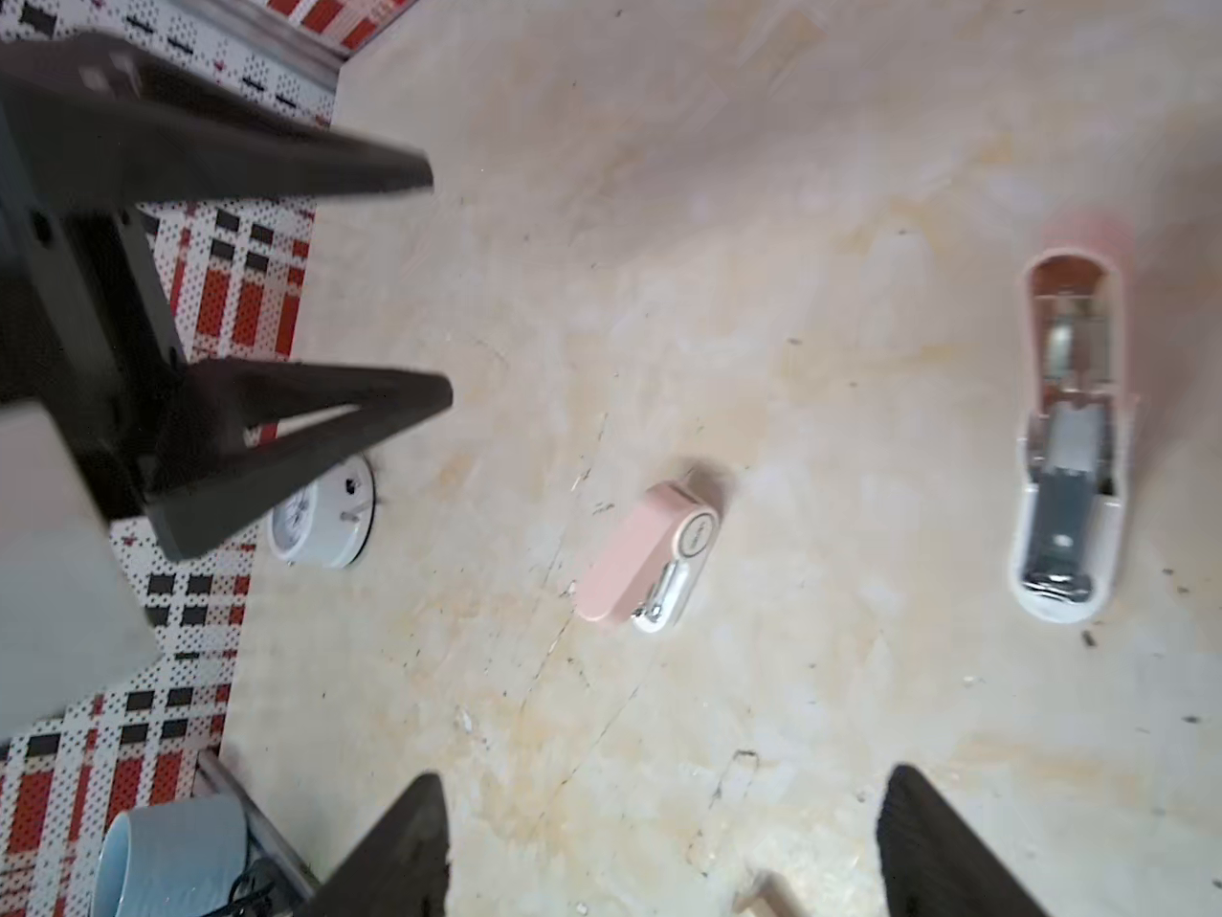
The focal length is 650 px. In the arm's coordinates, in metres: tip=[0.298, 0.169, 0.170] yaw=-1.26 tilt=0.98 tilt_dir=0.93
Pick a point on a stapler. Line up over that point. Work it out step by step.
Stapler: pixel (641, 578)
Spot straight below the gripper: (968, 715)
Gap right in the picture ≈ -0.114 m
Gap up in the picture ≈ 0.047 m
Picture right, in the arm's axes = (cos(yaw), sin(yaw)) = (cos(-1.26), sin(-1.26)) = (0.306, -0.952)
Picture up, in the arm's axes = (-sin(yaw), cos(yaw)) = (0.952, 0.306)
Move = gap right * picture right + gap up * picture up = -0.114 * (0.306, -0.952) + 0.047 * (0.952, 0.306) = (0.010, 0.123) m
New position = tip + move = (0.298, 0.169) + (0.010, 0.123) = (0.308, 0.292) m
Distance to move = sqrt(0.010^2 + 0.123^2) = 0.123 m
Lined up already (within 0.02 m)? 0.123 >= 0.02, so no
